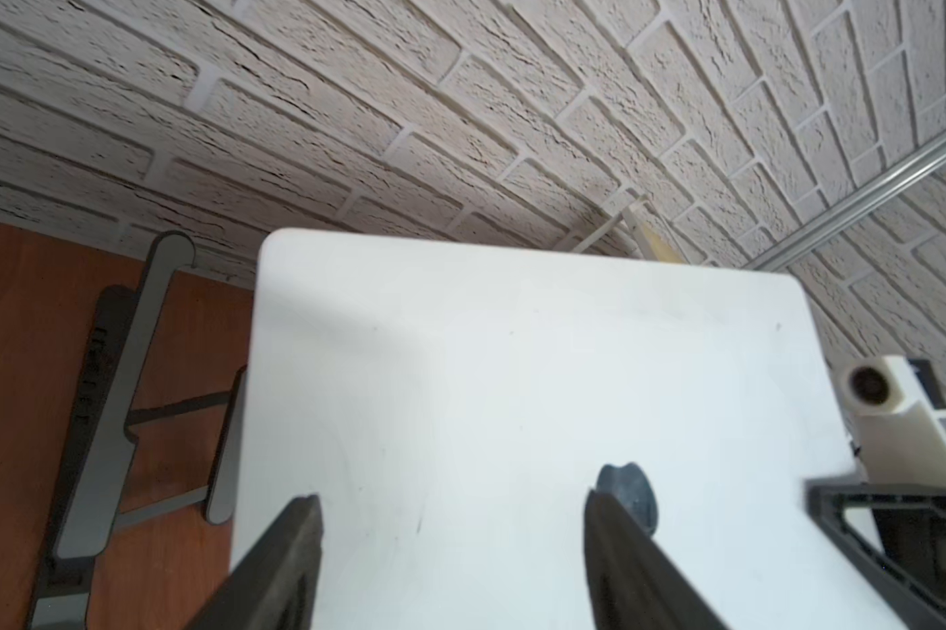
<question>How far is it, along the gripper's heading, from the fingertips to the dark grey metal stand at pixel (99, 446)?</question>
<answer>roughly 152 mm</answer>
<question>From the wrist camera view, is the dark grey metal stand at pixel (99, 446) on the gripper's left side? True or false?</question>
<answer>true</answer>
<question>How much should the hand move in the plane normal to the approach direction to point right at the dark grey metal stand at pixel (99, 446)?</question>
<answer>238 mm left; 157 mm down</answer>
